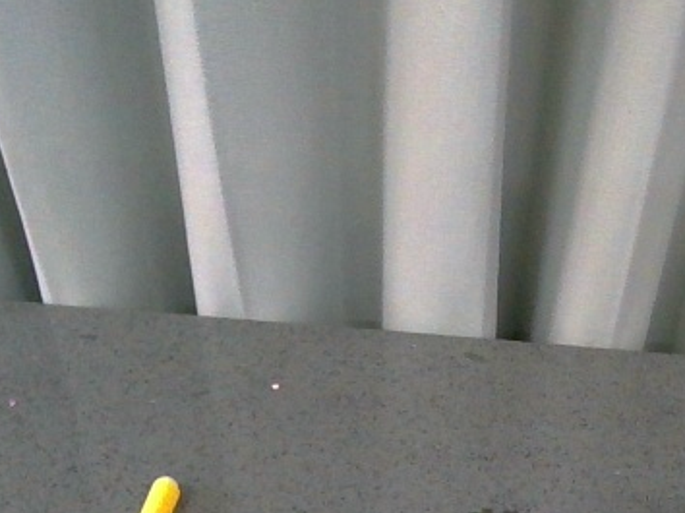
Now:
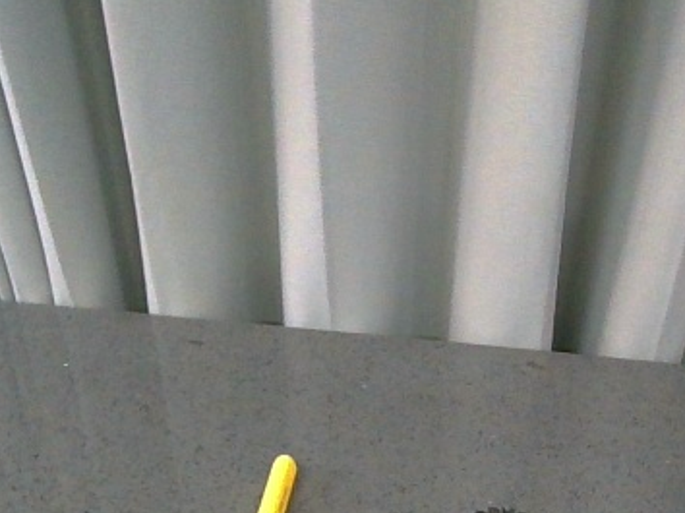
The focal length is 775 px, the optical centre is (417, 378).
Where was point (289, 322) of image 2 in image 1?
[200, 310]
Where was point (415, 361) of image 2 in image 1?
[337, 354]
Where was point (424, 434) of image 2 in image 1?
[338, 444]
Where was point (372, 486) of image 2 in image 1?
[268, 512]
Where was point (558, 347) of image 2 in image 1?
[503, 333]
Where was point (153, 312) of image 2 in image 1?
[46, 301]
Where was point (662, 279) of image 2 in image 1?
[616, 258]
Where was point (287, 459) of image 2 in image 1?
[167, 481]
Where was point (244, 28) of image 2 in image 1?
out of view
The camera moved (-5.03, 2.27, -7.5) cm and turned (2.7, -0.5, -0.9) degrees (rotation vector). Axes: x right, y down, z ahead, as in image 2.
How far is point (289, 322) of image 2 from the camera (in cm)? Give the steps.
Match in image 1: (200, 310)
Lens distortion: small
With the camera's turn undone = (200, 310) rotated by (-2.7, 0.5, 0.9) degrees = (209, 343)
Shift in x = 209 - 289 = -80 px
Pixels from centre = 209 - 417 = -208 px
Depth = (focal length * move right - pixels from centre * move ahead) / shift = (775 * (-5.03) - (-208) * (-7.5)) / (-80) = (-3898.25 - 1560) / (-80) = -5458.25 / (-80) = 68.2 cm
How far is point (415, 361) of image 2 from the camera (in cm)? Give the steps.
Match in image 1: (337, 354)
Lens distortion: small
With the camera's turn undone = (337, 354) rotated by (-2.7, 0.5, 0.9) degrees = (344, 389)
Shift in x = 344 - 415 = -71 px
Pixels from centre = 344 - 417 = -73 px
Depth = (focal length * move right - pixels from centre * move ahead) / shift = (775 * (-5.03) - (-73) * (-7.5)) / (-71) = (-3898.25 - 547.5) / (-71) = -4445.75 / (-71) = 62.6 cm
